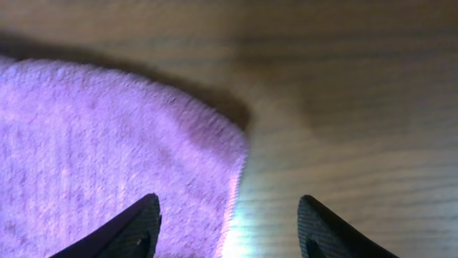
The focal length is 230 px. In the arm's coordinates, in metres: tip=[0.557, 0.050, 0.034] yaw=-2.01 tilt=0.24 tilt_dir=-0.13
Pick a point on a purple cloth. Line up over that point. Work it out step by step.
Purple cloth: at (110, 138)
Going straight down, the gripper lands at: (231, 177)
Gap right in the picture ≈ -0.067 m
Gap up in the picture ≈ 0.021 m
Picture right, in the arm's axes = (cos(yaw), sin(yaw)) = (cos(-2.01), sin(-2.01)) = (-0.425, -0.905)
Picture up, in the arm's axes = (-sin(yaw), cos(yaw)) = (0.905, -0.425)
Move = gap right · picture right + gap up · picture up = -0.067 · (-0.425, -0.905) + 0.021 · (0.905, -0.425) = (0.047, 0.052) m
Target = tip + move = (0.557, 0.050) + (0.047, 0.052) = (0.604, 0.102) m
Length of the move = √(0.047² + 0.052²) = 0.070 m
Already lined up (within 0.02 m)? 0.070 ≥ 0.02, so no
